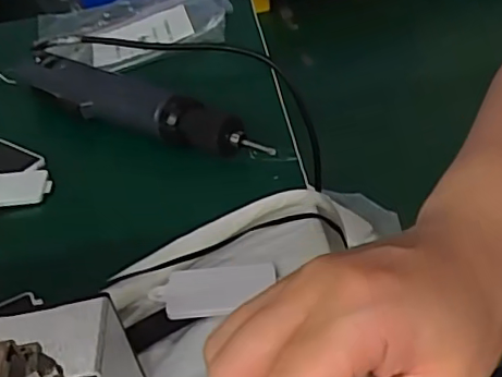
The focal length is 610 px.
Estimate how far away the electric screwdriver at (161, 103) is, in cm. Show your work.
Edge pixels: (13, 70), (275, 150)
Real size across the view ≈ 21.8 cm
Size in pixels = sqrt((275 - 13)^2 + (150 - 70)^2) = 274 px
Distance = focal length * real size / size in pixels = 610 * 21.8 / 274 = 48.5 cm
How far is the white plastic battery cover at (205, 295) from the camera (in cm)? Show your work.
Edge pixels: (148, 295), (275, 282)
Real size across the view ≈ 7.1 cm
Size in pixels = sqrt((275 - 148)^2 + (295 - 282)^2) = 128 px
Distance = focal length * real size / size in pixels = 610 * 7.1 / 128 = 33.8 cm
